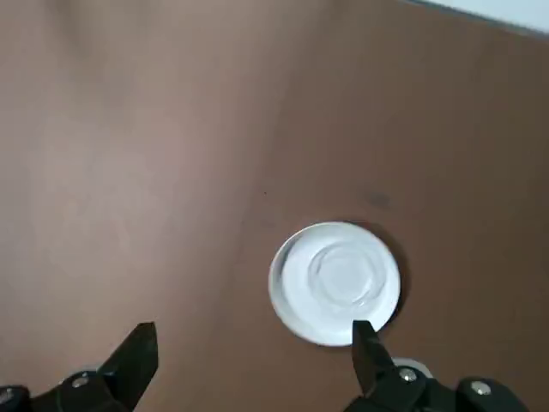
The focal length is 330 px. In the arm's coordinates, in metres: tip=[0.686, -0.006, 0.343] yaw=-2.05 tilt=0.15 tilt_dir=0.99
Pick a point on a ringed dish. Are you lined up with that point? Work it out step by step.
Ringed dish: pixel (334, 281)
Going straight down, the gripper lands at: (304, 221)
Gap right in the picture ≈ 0.044 m
Gap up in the picture ≈ -0.090 m
Picture right, in the arm's axes = (cos(yaw), sin(yaw)) = (cos(-2.05), sin(-2.05)) = (-0.461, -0.887)
Picture up, in the arm's axes = (-sin(yaw), cos(yaw)) = (0.887, -0.461)
Move = gap right · picture right + gap up · picture up = 0.044 · (-0.461, -0.887) + (-0.090) · (0.887, -0.461) = (-0.100, 0.002) m
Goal = tip + move = (0.686, -0.006) + (-0.100, 0.002) = (0.586, -0.004) m
Distance to move = √((-0.100)² + 0.002²) = 0.100 m
Lined up (within 0.02 m)? 0.100 ≥ 0.02, so no
